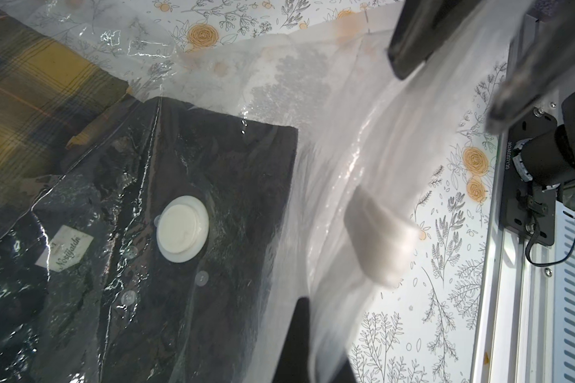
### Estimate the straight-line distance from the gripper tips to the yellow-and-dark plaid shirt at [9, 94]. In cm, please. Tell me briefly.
Around 31.7 centimetres, I'd say.

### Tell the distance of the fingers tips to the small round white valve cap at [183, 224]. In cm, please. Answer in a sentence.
I'd put it at 17.8 centimetres.

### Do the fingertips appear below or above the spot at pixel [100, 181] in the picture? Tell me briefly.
The fingertips appear below the spot at pixel [100, 181] in the picture.

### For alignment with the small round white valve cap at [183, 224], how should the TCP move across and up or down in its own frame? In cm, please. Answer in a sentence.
Move 10.7 centimetres left and 7.0 centimetres down.

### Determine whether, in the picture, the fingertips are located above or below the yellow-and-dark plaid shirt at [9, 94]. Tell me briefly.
The fingertips appear below the yellow-and-dark plaid shirt at [9, 94] in the picture.

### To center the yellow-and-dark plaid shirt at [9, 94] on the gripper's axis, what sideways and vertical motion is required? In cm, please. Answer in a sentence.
Shift 26.3 centimetres left and 2.4 centimetres up.

